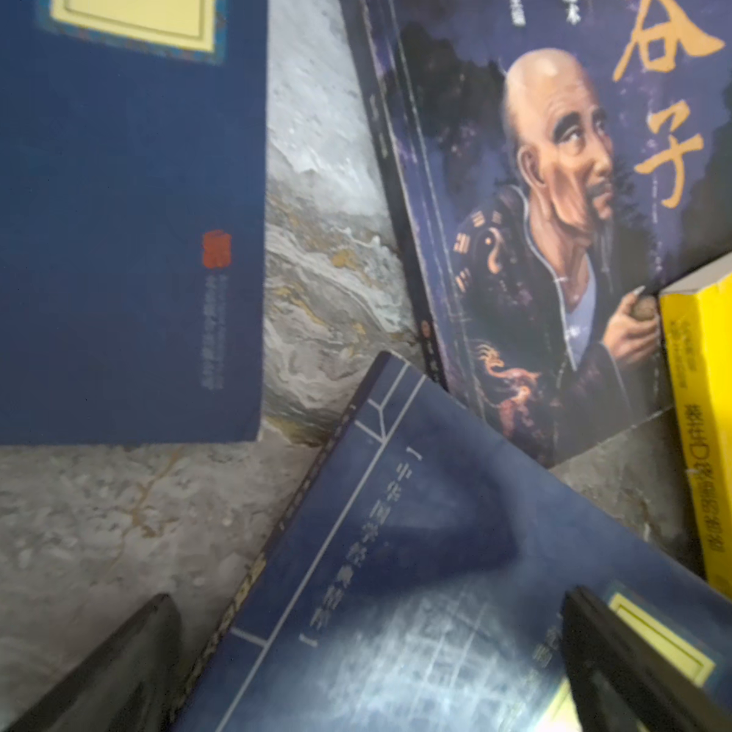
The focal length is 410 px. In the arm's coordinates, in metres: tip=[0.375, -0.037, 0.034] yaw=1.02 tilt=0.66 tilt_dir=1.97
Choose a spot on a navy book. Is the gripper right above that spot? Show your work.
Navy book: pixel (33, 146)
Going straight down, the gripper lands at: (358, 591)
Error right in the picture ≈ -0.068 m
Error up in the picture ≈ 0.092 m
Picture right, in the arm's axes = (cos(yaw), sin(yaw)) = (cos(1.02), sin(1.02)) = (0.523, 0.852)
Picture up, in the arm's axes = (-sin(yaw), cos(yaw)) = (-0.852, 0.523)
Move = error right × picture right + error up × picture up = -0.068 × (0.523, 0.852) + 0.092 × (-0.852, 0.523) = (-0.114, -0.010) m
Goal = tip + move = (0.375, -0.037) + (-0.114, -0.010) = (0.261, -0.047) m
Distance to move = √((-0.114)² + (-0.010)²) = 0.114 m
Lined up (within 0.02 m)? 0.114 ≥ 0.02, so no
